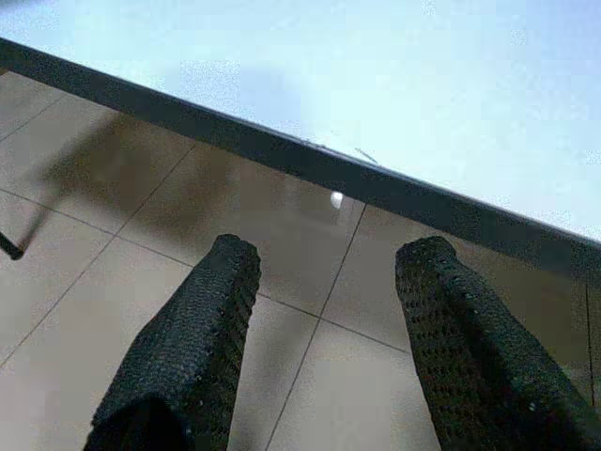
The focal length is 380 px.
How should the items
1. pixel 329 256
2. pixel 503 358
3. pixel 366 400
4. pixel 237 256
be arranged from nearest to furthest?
pixel 503 358 < pixel 237 256 < pixel 366 400 < pixel 329 256

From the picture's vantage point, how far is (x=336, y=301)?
84.3cm

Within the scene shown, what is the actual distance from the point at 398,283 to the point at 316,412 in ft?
2.27

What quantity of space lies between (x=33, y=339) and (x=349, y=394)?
65.4 cm

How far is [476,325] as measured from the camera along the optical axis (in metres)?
0.07

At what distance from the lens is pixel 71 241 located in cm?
92.5

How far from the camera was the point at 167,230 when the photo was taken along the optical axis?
3.104 feet

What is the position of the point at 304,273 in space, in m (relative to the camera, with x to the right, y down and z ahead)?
(0.015, 0.119, 0.881)

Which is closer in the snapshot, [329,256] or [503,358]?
[503,358]

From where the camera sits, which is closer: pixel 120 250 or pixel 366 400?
pixel 366 400

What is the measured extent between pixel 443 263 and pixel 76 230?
41.04 inches

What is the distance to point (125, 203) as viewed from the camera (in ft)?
3.28

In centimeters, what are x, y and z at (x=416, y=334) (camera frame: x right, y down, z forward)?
(2.8, 2.7, 9.1)

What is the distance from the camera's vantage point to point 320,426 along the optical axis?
0.70 m

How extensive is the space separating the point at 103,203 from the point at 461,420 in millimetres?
1082

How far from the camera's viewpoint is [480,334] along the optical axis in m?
0.06

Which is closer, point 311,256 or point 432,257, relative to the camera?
point 432,257

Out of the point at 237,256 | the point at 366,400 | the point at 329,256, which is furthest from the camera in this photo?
the point at 329,256

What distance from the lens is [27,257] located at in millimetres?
901

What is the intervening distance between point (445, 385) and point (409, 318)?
0.02 metres

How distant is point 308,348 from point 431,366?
2.426 ft

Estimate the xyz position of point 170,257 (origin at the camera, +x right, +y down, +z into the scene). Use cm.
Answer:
(-30.2, 8.4, 89.8)

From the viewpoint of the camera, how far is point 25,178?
1.05 m
